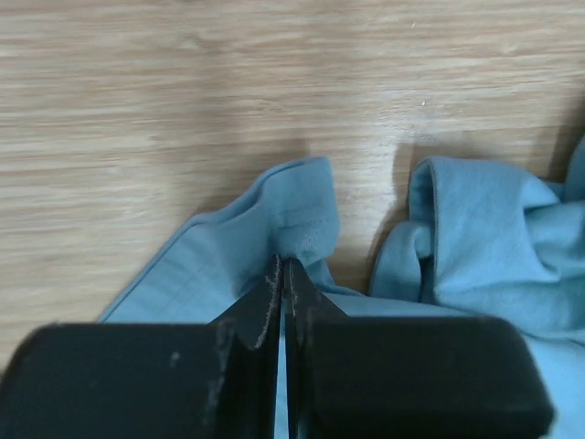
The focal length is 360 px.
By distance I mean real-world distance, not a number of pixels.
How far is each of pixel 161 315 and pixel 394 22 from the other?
0.16 metres

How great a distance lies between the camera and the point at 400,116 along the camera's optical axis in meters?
0.15

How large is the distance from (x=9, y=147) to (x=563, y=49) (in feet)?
0.74

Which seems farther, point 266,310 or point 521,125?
point 521,125

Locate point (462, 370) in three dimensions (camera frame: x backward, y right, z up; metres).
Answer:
(-0.031, 0.015, -0.013)

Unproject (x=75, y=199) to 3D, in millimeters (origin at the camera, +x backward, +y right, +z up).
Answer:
(-152, -93, 9)

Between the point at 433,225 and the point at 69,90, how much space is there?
0.15 m

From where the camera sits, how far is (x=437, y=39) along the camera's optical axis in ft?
0.45

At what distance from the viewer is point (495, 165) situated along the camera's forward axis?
0.14m

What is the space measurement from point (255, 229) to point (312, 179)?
0.03 metres

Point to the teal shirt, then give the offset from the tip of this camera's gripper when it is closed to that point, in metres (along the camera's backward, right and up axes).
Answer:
(229, 265), offset (-0.002, -0.023, 0.000)

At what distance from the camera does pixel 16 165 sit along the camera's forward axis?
0.14 meters

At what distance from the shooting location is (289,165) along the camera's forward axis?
144mm

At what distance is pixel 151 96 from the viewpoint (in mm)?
139

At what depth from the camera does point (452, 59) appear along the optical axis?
0.14 meters

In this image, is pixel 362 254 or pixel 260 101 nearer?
pixel 260 101

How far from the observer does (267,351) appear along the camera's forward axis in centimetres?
6.8

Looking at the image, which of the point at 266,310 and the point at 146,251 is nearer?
the point at 266,310
